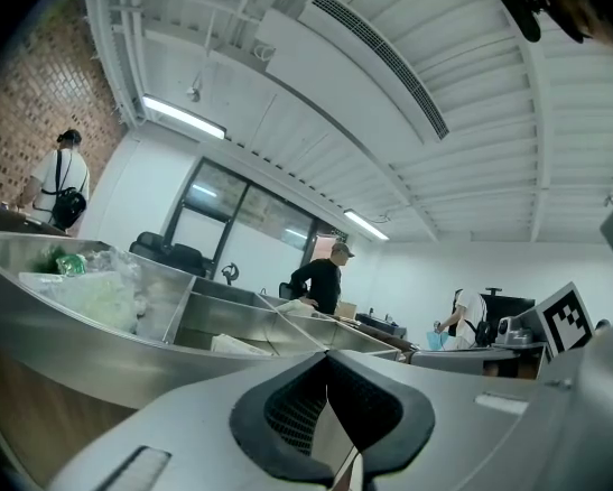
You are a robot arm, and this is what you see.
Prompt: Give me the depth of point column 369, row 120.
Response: 1.19 m

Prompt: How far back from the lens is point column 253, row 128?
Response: 2.11 m

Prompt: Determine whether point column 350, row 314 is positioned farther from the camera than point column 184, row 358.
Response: yep

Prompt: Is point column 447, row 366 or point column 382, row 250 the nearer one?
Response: point column 447, row 366

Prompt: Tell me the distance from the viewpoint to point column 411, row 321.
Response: 2.75 m

